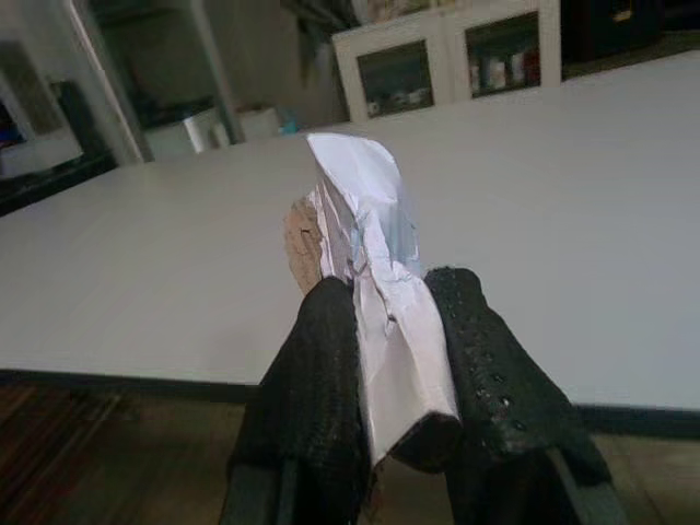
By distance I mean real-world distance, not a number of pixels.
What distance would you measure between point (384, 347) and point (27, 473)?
1.267 meters

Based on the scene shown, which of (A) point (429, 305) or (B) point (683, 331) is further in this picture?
(B) point (683, 331)

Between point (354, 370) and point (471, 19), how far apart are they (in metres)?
1.478

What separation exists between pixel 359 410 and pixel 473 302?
2.6cm

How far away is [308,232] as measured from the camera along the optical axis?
121mm

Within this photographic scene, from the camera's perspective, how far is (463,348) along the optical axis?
0.065m

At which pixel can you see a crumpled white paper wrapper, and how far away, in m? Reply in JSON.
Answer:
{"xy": [365, 241], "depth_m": 0.093}

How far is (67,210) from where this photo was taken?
723 mm

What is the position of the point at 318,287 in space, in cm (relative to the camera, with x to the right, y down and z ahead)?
(-0.7, 0.5, 8.7)

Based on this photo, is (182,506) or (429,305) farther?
(182,506)

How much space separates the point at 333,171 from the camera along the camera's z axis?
0.371 feet

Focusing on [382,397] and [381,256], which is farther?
[381,256]

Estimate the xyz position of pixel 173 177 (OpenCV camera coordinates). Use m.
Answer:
(-0.306, -0.142, 0.762)

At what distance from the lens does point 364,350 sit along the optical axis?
71 mm

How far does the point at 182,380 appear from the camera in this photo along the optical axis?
0.841ft

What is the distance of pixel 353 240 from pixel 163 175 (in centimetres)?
76.8

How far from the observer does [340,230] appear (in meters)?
0.105

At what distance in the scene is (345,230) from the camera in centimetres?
10.3
